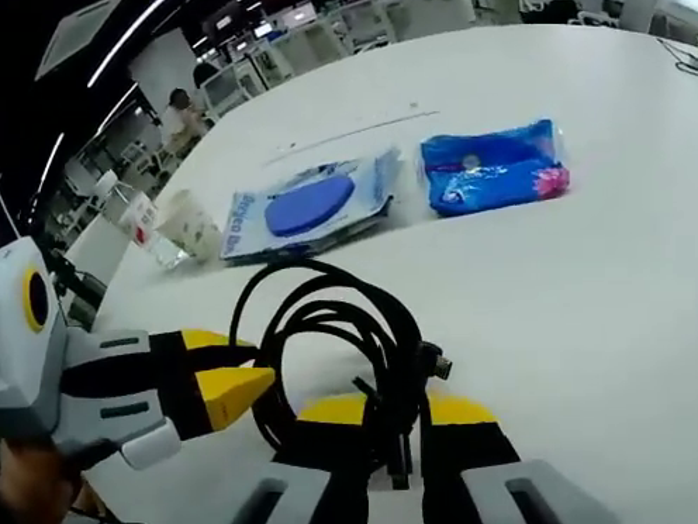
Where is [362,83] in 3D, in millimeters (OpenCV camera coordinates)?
(16, -377, 549)

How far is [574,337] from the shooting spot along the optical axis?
141 mm

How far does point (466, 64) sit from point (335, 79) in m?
0.34

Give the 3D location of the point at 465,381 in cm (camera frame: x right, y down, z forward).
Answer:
(6.8, 7.2, 15.9)

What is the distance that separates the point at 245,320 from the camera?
0.27 metres

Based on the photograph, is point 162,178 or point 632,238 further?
point 162,178

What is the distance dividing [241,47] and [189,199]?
350.8cm

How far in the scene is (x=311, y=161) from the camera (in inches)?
15.68

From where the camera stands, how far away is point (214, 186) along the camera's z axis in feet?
1.67

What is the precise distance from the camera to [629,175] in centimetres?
17.9

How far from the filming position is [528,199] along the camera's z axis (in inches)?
8.40

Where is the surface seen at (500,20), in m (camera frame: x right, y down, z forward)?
(1.236, -2.184, 1.727)

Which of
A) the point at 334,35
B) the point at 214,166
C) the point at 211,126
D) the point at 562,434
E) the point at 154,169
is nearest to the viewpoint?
the point at 562,434

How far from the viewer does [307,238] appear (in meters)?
0.27

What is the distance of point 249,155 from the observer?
1.718 feet

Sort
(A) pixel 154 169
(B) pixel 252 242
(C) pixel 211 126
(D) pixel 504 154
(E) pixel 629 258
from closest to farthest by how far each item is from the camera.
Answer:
(E) pixel 629 258 → (D) pixel 504 154 → (B) pixel 252 242 → (C) pixel 211 126 → (A) pixel 154 169

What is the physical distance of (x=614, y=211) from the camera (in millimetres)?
170

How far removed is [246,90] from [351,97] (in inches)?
113.28

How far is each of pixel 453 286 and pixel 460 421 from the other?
0.13 m

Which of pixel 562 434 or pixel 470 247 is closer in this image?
pixel 562 434

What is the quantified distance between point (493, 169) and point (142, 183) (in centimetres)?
526.0

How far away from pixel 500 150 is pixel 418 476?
10.52 inches
